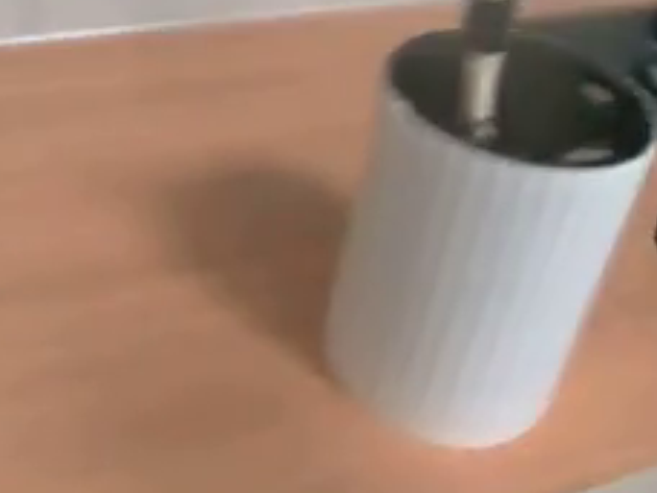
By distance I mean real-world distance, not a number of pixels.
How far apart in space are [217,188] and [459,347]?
0.894ft

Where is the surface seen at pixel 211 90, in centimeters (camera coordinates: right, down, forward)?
(-10.3, -13.5, 80.2)

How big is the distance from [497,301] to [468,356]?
0.133 ft

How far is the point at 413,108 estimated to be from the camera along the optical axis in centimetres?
47.5

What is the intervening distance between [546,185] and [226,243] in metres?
0.284

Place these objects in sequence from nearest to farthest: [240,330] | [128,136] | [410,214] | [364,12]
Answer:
[410,214], [240,330], [128,136], [364,12]

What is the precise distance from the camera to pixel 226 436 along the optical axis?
0.523m

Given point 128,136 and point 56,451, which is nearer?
point 56,451

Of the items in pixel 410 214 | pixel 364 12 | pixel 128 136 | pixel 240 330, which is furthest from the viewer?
pixel 364 12

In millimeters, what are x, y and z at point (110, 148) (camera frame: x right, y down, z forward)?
(-169, -76, 709)

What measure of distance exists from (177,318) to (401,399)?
15.5 centimetres

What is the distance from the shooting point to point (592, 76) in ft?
1.684

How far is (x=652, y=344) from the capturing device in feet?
2.131

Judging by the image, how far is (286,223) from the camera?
26.72 inches

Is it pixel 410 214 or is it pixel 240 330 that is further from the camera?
pixel 240 330

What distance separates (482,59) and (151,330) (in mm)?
263

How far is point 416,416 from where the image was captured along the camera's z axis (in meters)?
0.526

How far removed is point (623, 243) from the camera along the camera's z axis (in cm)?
72.3

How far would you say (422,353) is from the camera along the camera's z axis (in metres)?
0.498

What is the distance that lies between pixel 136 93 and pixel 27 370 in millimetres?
318

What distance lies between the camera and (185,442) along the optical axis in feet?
1.687

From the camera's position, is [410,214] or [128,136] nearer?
[410,214]

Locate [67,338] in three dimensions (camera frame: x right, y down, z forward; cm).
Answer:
(-16.0, 5.6, 55.6)
